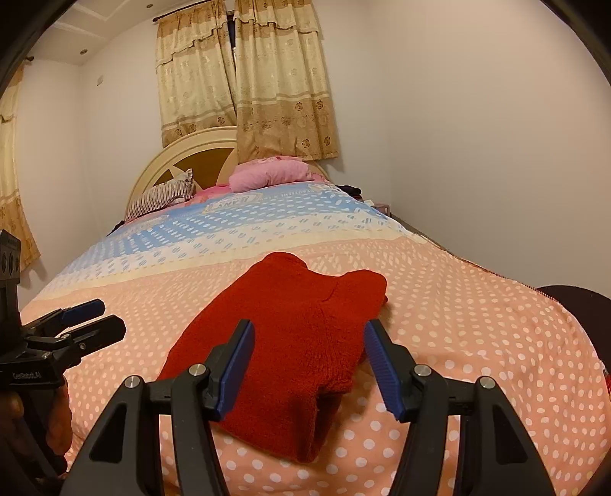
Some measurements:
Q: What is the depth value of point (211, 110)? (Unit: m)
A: approximately 1.57 metres
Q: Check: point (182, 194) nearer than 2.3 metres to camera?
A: yes
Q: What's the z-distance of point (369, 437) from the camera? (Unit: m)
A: approximately 0.16 metres
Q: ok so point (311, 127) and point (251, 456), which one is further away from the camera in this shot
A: point (311, 127)
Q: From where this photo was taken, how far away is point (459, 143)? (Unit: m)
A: approximately 1.06 metres
